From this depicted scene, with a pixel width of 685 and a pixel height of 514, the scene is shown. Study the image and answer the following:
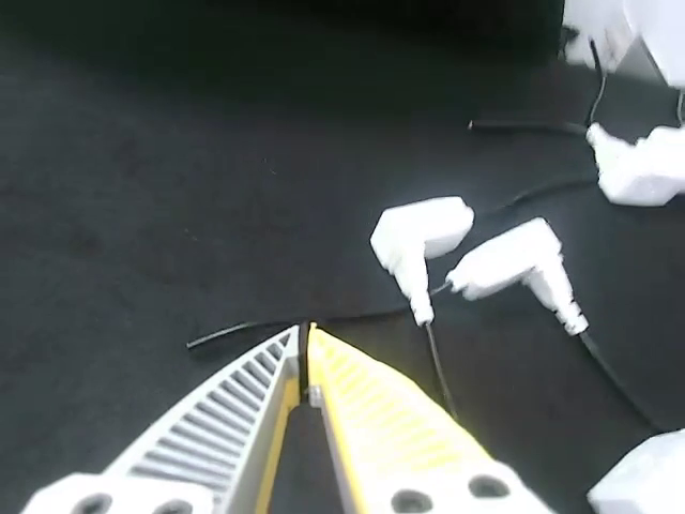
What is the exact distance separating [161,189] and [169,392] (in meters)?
0.11

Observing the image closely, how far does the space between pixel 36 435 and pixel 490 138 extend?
0.30 meters

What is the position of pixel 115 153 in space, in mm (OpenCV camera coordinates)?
(-119, -54, 270)

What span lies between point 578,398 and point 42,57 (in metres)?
0.36

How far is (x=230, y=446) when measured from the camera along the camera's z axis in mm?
86

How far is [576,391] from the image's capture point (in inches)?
9.12

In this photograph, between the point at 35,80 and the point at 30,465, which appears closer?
the point at 30,465

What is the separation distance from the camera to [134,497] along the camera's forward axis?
69 mm

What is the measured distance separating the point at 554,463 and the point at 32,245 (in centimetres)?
25.7

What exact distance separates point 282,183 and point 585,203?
18.9 cm

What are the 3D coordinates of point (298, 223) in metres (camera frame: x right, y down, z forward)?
(-0.018, -0.015, 0.262)

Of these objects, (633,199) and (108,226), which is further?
(633,199)

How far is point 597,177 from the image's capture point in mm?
320

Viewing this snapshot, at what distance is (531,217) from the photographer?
0.952ft

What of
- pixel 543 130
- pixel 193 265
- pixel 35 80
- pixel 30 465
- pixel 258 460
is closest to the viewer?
pixel 258 460

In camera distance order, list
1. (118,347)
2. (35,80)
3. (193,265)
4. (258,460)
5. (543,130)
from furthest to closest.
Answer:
(543,130), (35,80), (193,265), (118,347), (258,460)

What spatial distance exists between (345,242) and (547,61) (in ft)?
0.83

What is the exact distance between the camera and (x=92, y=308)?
219mm

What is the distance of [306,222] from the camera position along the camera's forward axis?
263 millimetres

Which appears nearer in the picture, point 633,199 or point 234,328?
point 234,328

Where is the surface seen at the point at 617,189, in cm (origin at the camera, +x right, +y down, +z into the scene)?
(17.8, -3.9, 30.4)

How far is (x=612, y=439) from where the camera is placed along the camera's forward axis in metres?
0.22

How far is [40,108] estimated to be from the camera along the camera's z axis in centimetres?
28.1
